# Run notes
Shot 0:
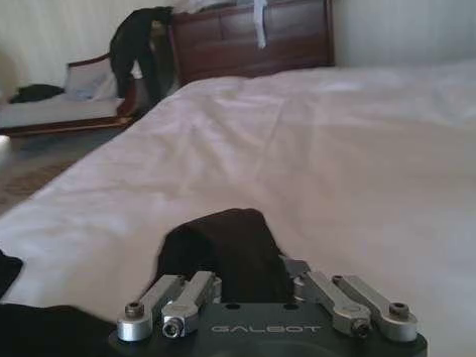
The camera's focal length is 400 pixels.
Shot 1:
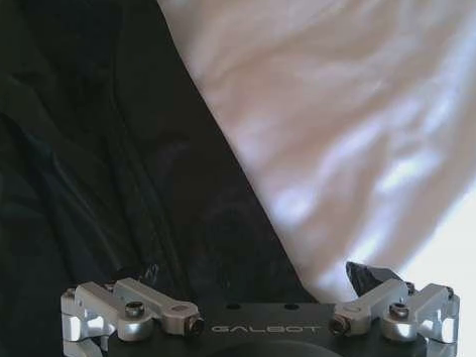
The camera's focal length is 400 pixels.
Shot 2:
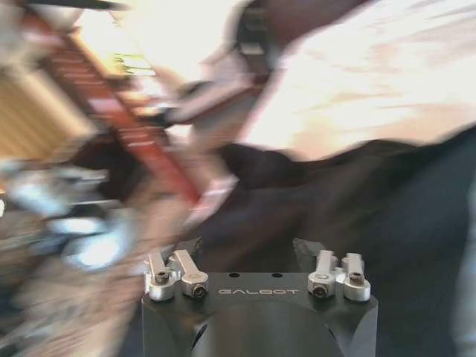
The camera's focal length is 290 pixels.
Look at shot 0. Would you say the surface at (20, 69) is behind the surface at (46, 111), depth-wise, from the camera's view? yep
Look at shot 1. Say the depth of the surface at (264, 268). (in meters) 0.25 metres
